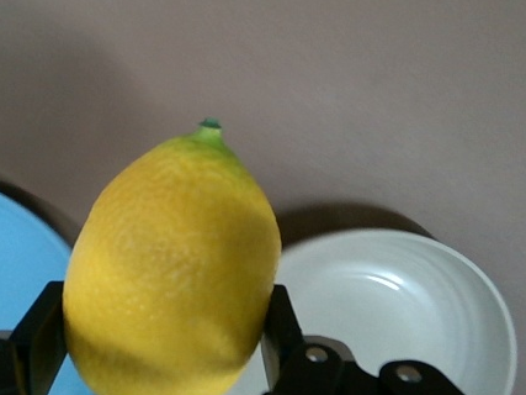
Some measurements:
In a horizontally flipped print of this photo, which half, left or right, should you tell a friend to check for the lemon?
right

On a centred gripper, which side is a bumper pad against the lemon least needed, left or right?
right

